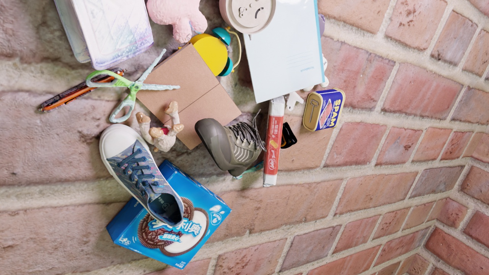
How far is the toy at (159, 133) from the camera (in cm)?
68.8
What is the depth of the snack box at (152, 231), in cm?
81.7
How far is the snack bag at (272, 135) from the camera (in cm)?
88.0
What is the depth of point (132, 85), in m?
0.609
